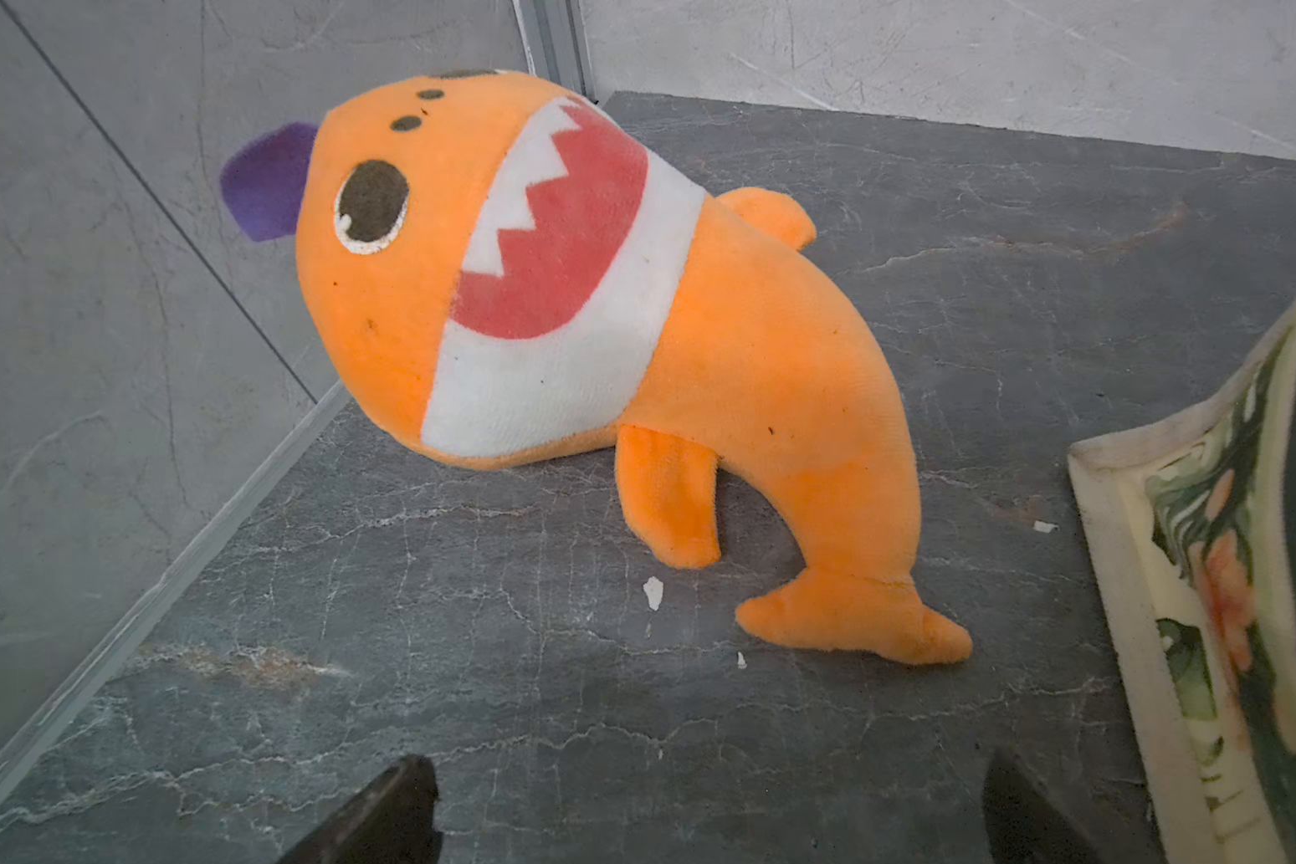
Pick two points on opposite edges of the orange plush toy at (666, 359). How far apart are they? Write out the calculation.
Actual size ≈ 20.7 cm
Edge pixels: (262, 139), (919, 496)
Apparent size = √((919 - 262)² + (496 - 139)²) = 748 px
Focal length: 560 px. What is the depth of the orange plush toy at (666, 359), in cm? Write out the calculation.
Depth = focal length × actual size / apparent size = 560 × 20.7 / 748 = 15.5 cm
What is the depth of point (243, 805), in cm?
14.8
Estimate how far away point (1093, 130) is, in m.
0.334
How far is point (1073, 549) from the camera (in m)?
0.177
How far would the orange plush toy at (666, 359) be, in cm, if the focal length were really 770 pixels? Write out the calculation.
Depth = focal length × actual size / apparent size = 770 × 20.7 / 748 = 21.3 cm
